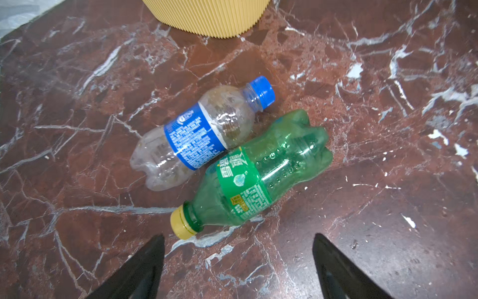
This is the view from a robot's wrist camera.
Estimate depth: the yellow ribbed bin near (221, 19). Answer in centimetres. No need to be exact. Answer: It's roughly 21 centimetres from the lens.
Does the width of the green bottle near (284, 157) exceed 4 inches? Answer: Nope.
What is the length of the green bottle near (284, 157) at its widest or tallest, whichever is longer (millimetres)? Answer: I'd put the green bottle near (284, 157) at 158 millimetres.
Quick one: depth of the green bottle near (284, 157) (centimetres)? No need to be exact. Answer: About 14 centimetres from the camera.
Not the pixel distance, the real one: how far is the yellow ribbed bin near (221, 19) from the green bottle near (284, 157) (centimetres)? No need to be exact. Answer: 19 centimetres or so.
